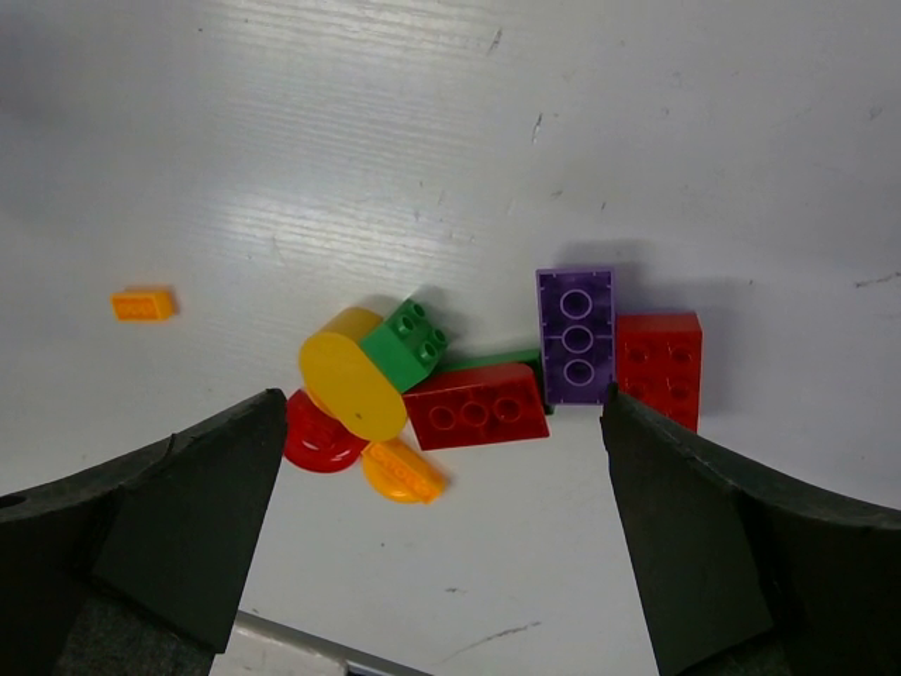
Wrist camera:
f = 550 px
**Which way should the wrist shift in the image, right or left, to go from hovering above the purple brick @ <577, 316> to hovering above the green brick @ <404, 345>?**
left

**When laying out callouts, which side of the purple brick @ <577, 316>, left or right, is farther from the gripper?**
right

